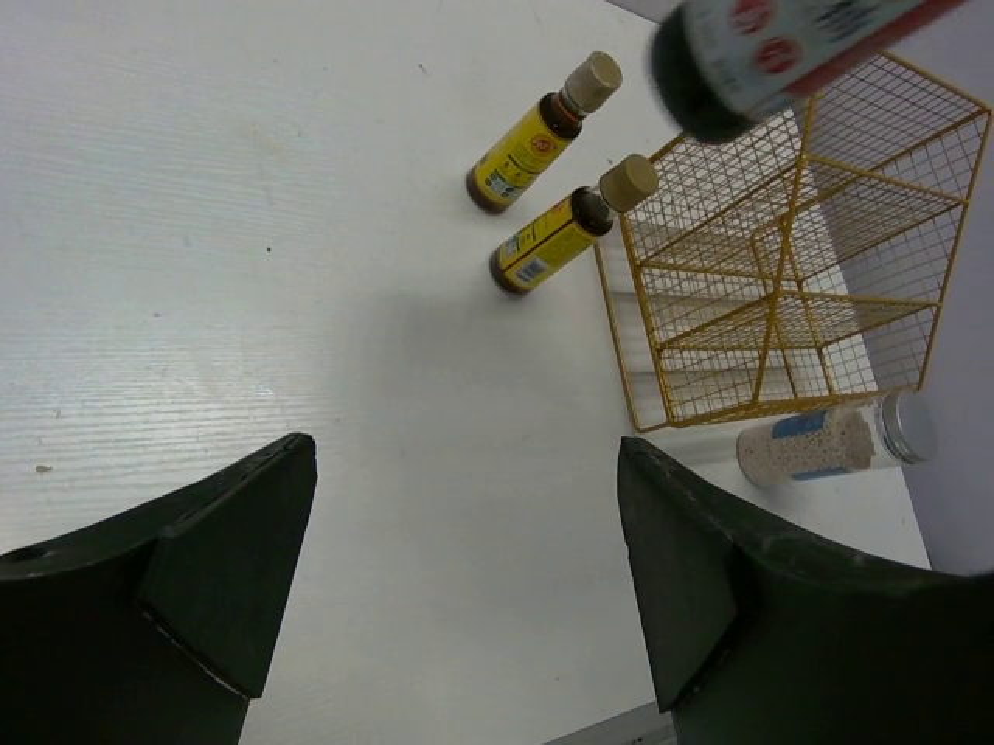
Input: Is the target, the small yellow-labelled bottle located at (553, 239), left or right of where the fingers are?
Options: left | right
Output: right
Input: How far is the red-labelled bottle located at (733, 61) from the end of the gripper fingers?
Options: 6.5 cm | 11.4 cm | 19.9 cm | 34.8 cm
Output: 19.9 cm
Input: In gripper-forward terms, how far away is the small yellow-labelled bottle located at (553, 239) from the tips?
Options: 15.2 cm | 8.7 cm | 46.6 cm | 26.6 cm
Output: 26.6 cm
